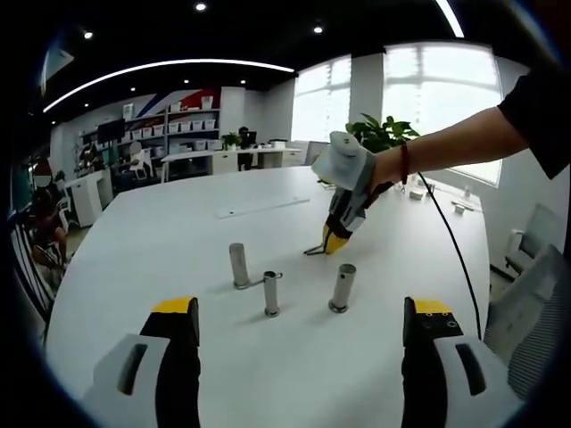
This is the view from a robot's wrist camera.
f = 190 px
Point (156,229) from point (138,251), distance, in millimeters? 100 millimetres.
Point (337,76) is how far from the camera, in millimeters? 2814 millimetres.
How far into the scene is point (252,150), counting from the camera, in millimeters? 3192 millimetres.
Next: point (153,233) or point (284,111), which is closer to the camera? Point (153,233).
